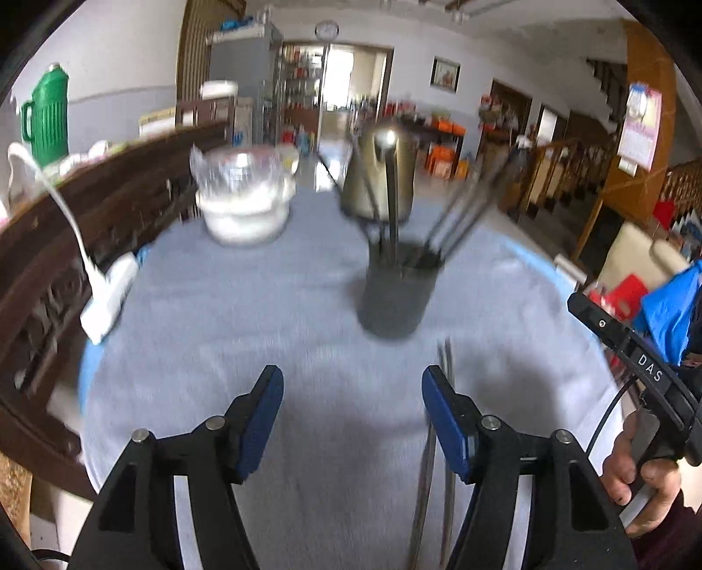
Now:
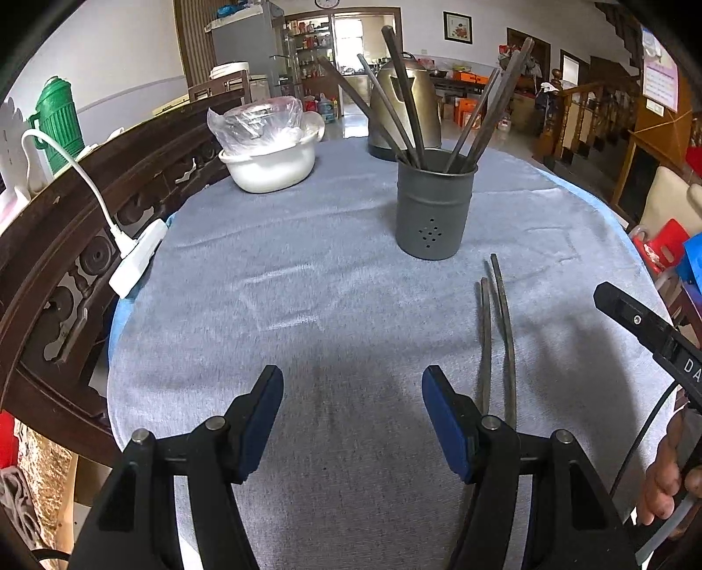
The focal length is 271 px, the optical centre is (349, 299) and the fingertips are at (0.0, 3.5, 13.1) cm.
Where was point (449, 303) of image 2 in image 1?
[401, 388]
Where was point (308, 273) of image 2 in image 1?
[275, 345]
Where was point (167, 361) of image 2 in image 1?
[142, 416]
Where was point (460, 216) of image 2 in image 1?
[421, 305]
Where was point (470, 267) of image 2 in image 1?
[424, 353]
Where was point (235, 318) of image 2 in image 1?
[205, 383]
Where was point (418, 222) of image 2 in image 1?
[383, 308]
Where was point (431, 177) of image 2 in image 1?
[400, 271]
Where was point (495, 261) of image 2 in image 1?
[448, 347]
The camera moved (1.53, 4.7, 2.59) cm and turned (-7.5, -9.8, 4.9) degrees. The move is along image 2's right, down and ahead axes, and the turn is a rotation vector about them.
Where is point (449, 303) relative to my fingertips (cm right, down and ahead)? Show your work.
Same point in image 1: (401, 388)
Lens distortion: too large to triangulate
Depth ≈ 25.2 cm
Right of the camera ≈ 9.7 cm
Down from the camera ≈ 0.3 cm
From the fingertips = (right, down, depth) − fingertips = (9.7, 0.3, 25.2) − (0.0, 3.5, 13.1) = (9.7, -3.2, 12.1) cm
Between the fingers? no
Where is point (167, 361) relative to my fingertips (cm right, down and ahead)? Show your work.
Same point in image 1: (142, 416)
Lens distortion: too large to triangulate
Depth ≈ 21.9 cm
Right of the camera ≈ -18.1 cm
Down from the camera ≈ 6.2 cm
From the fingertips = (right, down, depth) − fingertips = (-18.1, 6.2, 21.9) − (0.0, 3.5, 13.1) = (-18.1, 2.7, 8.8) cm
Between the fingers? no
